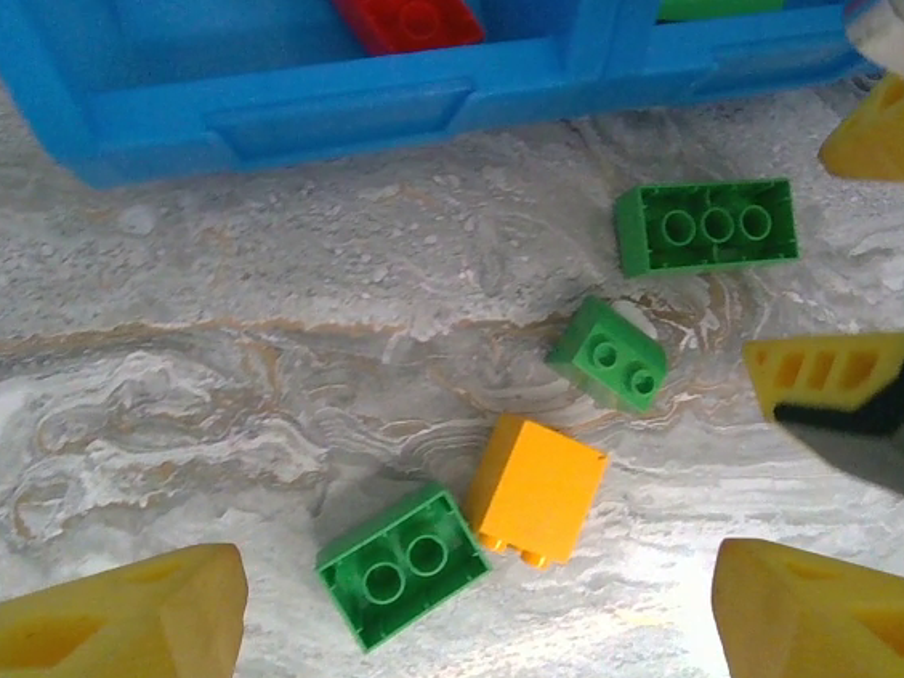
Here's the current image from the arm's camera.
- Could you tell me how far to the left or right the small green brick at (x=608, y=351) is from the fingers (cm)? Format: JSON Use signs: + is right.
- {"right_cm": 4.4}
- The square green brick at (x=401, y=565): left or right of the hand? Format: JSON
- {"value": "left"}
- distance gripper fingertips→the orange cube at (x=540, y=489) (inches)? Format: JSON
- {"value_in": 4.4}
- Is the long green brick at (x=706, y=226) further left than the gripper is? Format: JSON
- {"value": false}
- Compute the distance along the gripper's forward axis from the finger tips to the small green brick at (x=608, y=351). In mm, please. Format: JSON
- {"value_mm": 120}
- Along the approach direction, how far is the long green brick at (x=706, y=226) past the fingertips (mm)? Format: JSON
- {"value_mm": 167}
